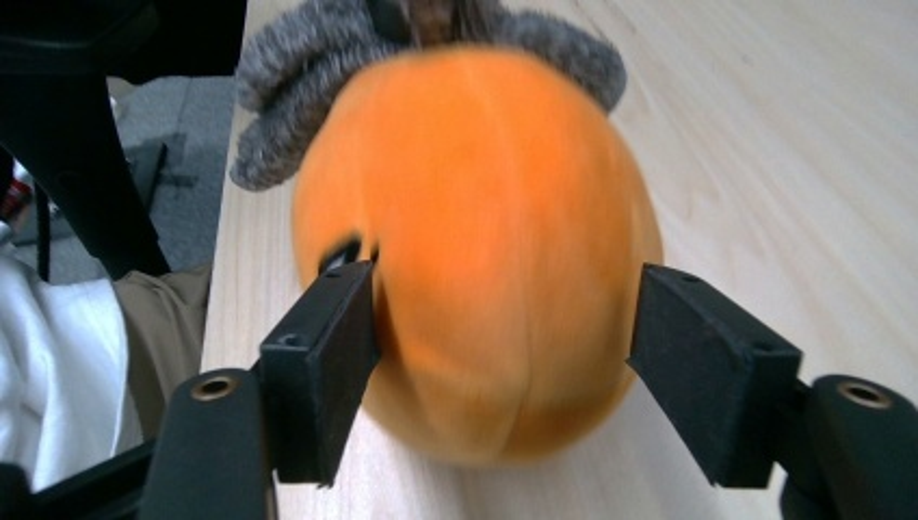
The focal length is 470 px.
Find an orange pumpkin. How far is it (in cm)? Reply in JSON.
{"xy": [470, 170], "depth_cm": 11.6}
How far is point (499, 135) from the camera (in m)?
0.118
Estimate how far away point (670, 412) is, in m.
0.088
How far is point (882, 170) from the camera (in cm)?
25.0
